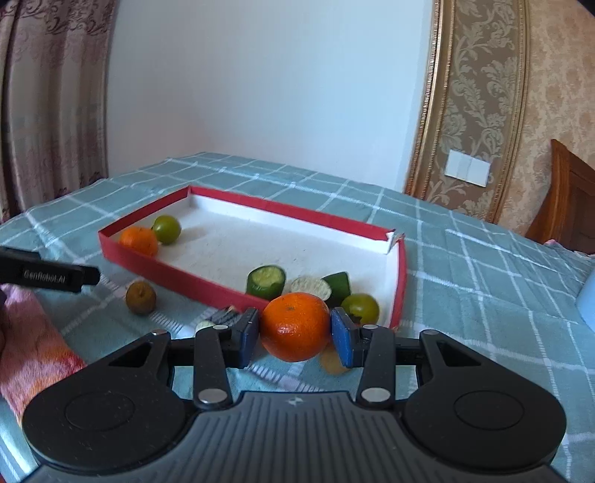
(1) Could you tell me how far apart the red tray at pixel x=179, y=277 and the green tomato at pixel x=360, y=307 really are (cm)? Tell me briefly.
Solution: Approximately 15.7 centimetres.
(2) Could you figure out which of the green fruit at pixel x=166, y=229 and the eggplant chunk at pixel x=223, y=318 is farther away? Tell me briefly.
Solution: It would be the green fruit.
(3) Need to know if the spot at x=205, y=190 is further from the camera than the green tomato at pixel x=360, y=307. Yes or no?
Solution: Yes.
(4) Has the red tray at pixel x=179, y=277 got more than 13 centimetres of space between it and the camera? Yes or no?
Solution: Yes.
